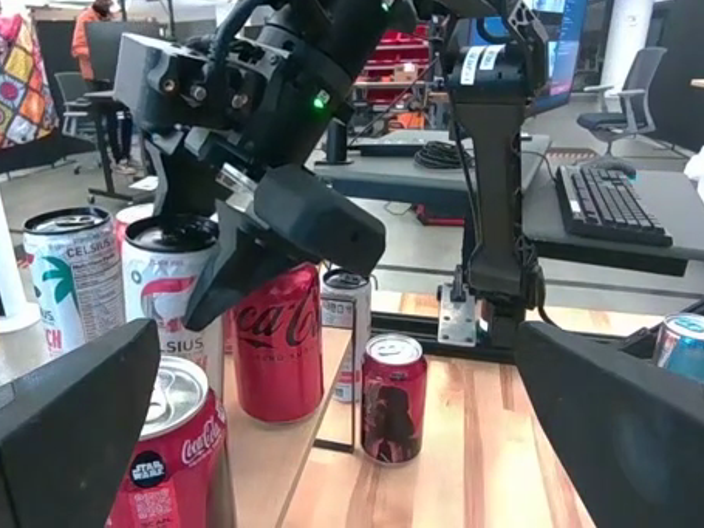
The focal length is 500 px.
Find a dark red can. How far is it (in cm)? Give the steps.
Position in the image: (277, 316)
Endpoints: (237, 345), (321, 341)
Size in the image = √((321 − 237)² + (345 − 341)²) = 84 px
True size ≈ 5.9 cm
Distance from the camera = focal length × true size / size in the image = 500 × 5.9 / 84 = 35.1 cm
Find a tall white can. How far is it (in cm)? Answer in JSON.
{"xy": [170, 242], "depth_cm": 26.7}
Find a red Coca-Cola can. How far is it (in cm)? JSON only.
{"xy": [163, 494], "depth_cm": 19.0}
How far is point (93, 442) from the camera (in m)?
0.08
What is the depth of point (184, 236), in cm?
27.5
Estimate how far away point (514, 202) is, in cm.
54.9
